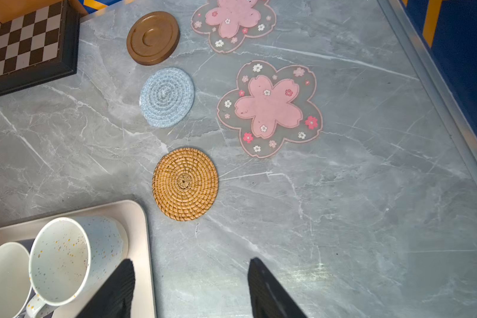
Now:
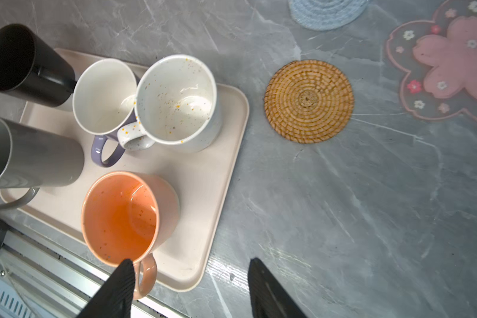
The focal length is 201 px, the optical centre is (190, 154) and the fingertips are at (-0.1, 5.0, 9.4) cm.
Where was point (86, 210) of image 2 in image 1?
out of view
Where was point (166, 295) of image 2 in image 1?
out of view
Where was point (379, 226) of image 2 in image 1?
[279, 259]
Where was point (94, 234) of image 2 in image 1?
out of view
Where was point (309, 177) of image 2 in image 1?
[213, 244]
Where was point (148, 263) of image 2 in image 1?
out of view
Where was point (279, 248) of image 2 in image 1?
out of view
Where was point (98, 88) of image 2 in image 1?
[3, 273]
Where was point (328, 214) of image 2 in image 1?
[240, 270]
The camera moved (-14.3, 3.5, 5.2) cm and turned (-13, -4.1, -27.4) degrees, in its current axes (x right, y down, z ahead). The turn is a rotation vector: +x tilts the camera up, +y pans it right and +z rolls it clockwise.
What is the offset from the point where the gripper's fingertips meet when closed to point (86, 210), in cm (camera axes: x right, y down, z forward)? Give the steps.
In image 1: out of view, so can't triangulate
Depth: about 21.9 cm
Right of the camera: about -11.3 cm
Down from the camera: about 5.8 cm
From the fingertips = (right, down, depth) - fingertips = (-11.3, 5.8, 21.9) - (-0.1, 5.0, 9.4) = (-11.2, 0.8, 12.5) cm
Would the fingertips close on that exact spot? no
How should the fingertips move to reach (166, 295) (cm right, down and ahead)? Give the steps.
In image 1: out of view, so can't triangulate
Depth: about 27.7 cm
Right of the camera: about -3.4 cm
Down from the camera: about 18.2 cm
From the fingertips = (right, down, depth) - fingertips = (-3.4, 18.2, 27.7) - (-0.1, 5.0, 9.4) = (-3.3, 13.2, 18.3) cm
Would the fingertips close on that exact spot? no
